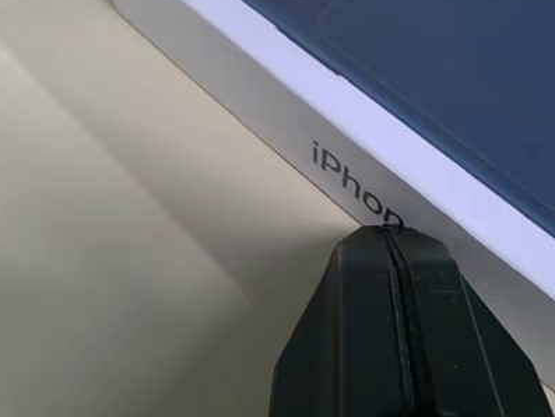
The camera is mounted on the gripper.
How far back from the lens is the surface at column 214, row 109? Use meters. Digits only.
0.121

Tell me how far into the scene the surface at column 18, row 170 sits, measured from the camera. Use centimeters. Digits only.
10.8

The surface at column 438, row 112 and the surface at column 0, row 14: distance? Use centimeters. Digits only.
10.4

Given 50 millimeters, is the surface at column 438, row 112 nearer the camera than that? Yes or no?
No

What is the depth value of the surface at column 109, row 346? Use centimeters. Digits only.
9.3

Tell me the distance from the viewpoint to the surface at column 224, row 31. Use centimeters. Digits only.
10.1

